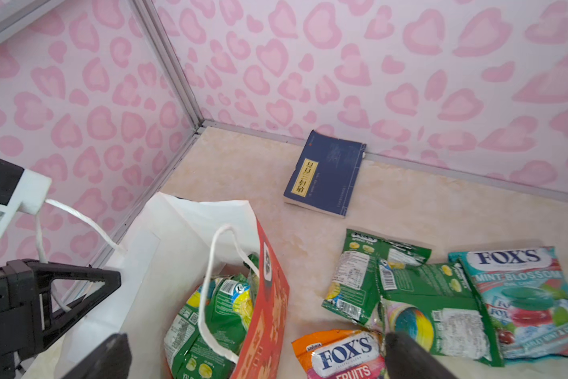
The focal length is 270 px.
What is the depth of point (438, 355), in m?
0.38
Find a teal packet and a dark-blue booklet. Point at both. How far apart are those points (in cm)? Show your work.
Teal packet: pixel (521, 303), depth: about 36.5 cm
Dark-blue booklet: pixel (326, 174), depth: about 57.7 cm
Gap in the image plane: about 27.5 cm
Depth gap = 57.7 - 36.5 = 21.2 cm
Total distance = sqrt(gap in the image plane^2 + depth gap^2) = sqrt(27.5^2 + 21.2^2) = 34.7 cm
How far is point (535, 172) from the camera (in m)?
0.47
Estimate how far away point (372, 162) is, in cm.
58.3
